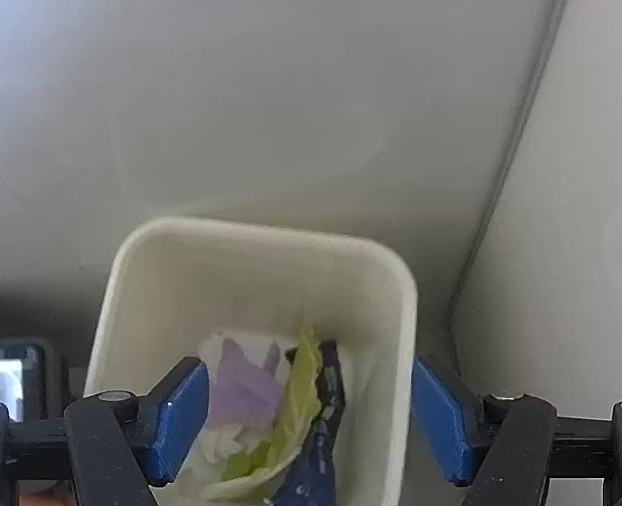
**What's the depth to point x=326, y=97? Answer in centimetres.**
34.7

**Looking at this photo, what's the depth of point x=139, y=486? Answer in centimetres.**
6.9

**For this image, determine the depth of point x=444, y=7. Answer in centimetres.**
29.1

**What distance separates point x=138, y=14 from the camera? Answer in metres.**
0.279

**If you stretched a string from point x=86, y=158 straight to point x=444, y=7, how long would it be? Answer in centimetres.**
24.5

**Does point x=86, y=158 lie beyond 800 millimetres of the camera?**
no

